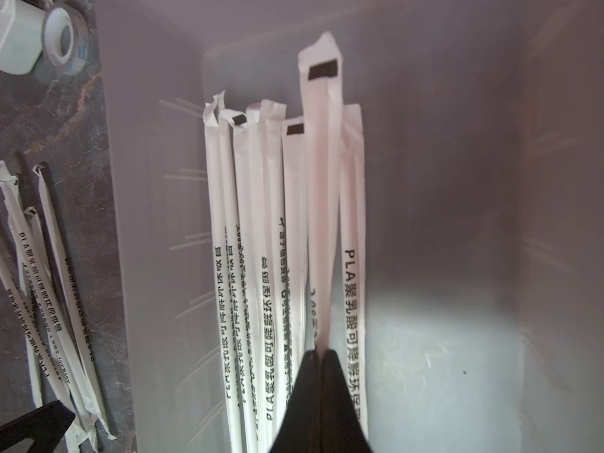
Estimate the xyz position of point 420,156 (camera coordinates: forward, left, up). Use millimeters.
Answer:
(114, -55, 31)

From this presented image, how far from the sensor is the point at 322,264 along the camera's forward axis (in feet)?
0.300

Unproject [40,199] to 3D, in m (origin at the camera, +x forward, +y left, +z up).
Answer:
(0.258, 0.247, 0.024)

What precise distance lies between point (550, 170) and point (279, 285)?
133mm

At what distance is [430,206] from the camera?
11.5cm

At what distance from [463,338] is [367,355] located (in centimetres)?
4.7

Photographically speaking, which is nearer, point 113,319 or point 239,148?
point 239,148

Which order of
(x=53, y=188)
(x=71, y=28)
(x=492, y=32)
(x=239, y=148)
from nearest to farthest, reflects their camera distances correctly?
(x=492, y=32) < (x=239, y=148) < (x=71, y=28) < (x=53, y=188)

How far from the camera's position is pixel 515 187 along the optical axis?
10.0 cm

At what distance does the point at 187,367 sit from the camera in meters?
0.154

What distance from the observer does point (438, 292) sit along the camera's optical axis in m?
0.117

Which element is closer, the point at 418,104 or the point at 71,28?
the point at 418,104

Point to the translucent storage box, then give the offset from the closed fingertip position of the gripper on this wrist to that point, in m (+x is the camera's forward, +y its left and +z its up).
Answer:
[452, 196], offset (0.015, -0.061, 0.062)

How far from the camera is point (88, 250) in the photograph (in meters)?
0.235

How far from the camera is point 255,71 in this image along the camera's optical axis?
146 mm

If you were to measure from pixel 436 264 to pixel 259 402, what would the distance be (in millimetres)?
127

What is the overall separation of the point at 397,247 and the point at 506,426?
88 mm

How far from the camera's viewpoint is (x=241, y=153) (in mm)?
146
